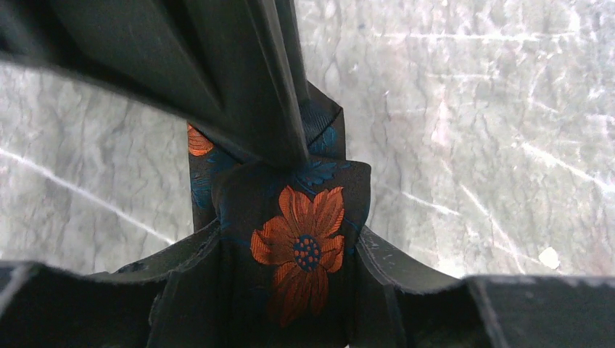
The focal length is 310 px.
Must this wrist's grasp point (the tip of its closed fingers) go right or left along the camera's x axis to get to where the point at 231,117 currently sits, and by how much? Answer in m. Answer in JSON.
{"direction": "left", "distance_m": 0.018}

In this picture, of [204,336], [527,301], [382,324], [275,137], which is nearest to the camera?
[527,301]

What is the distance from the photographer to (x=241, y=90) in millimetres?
92

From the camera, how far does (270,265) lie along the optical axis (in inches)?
3.90

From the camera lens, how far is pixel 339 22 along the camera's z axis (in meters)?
0.170

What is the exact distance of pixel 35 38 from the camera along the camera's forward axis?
77 millimetres

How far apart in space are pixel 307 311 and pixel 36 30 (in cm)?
10.7

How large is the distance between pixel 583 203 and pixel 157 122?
224mm

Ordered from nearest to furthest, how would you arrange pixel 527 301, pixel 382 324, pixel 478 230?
pixel 527 301, pixel 382 324, pixel 478 230

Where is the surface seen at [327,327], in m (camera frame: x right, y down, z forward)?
(0.007, 0.049, 0.102)

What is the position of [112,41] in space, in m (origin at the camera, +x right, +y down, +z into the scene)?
(-0.051, -0.035, 0.081)

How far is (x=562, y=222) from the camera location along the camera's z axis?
158 mm

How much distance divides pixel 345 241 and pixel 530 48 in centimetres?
15.9

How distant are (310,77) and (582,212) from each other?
0.512 ft

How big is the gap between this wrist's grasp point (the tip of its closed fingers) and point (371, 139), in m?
0.055

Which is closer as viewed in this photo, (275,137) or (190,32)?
(190,32)

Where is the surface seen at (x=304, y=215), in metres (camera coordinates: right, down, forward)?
(-0.001, 0.013, 0.100)

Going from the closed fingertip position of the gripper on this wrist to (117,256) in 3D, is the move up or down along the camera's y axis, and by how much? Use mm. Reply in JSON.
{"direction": "down", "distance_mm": 23}

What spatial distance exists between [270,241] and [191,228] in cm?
7.4

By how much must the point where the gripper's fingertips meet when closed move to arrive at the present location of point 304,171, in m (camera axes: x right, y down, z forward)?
(0.005, -0.019, -0.038)

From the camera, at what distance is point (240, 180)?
11.4 cm

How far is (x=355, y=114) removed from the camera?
0.537ft

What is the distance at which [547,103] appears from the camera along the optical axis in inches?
6.50

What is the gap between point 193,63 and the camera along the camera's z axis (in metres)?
0.084

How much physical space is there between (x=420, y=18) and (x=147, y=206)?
6.93 inches

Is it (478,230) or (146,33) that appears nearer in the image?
(146,33)

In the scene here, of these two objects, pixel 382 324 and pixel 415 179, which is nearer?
pixel 382 324
